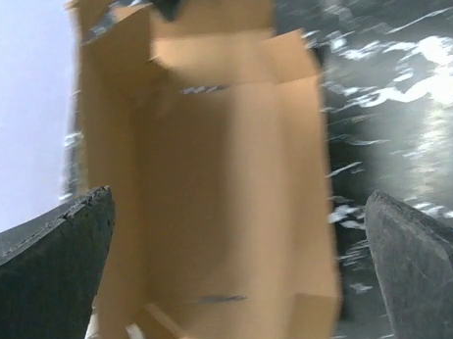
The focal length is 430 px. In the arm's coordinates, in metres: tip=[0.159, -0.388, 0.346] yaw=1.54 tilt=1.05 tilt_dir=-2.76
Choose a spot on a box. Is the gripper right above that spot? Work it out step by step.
Box: pixel (202, 117)
Going straight down, the gripper lands at: (432, 173)
Gap right in the picture ≈ -0.246 m
Gap up in the picture ≈ 0.065 m
Picture right, in the arm's axes = (cos(yaw), sin(yaw)) = (cos(1.54), sin(1.54)) = (0.031, 1.000)
Picture up, in the arm's axes = (-sin(yaw), cos(yaw)) = (-1.000, 0.031)
Move = gap right × picture right + gap up × picture up = -0.246 × (0.031, 1.000) + 0.065 × (-1.000, 0.031) = (-0.073, -0.244) m
Goal = tip + move = (0.159, -0.388) + (-0.073, -0.244) = (0.086, -0.632) m
Distance to move = √((-0.073)² + (-0.244)²) = 0.255 m
Lined up (within 0.02 m)? 0.255 ≥ 0.02, so no
